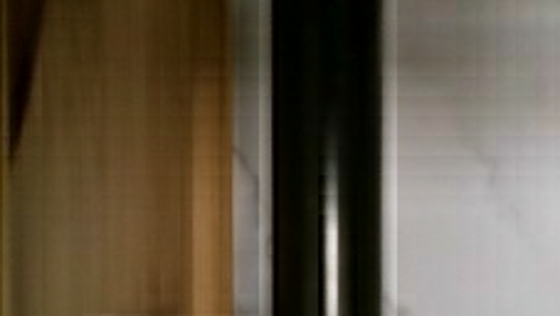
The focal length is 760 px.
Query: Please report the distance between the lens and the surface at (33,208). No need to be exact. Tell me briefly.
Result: Maybe 130 millimeters.
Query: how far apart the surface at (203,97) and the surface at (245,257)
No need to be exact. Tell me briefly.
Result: Somewhere around 52 millimeters.
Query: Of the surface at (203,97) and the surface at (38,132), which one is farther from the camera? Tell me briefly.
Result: The surface at (203,97) is farther.
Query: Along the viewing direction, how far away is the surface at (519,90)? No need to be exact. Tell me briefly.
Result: The depth is 218 millimeters.
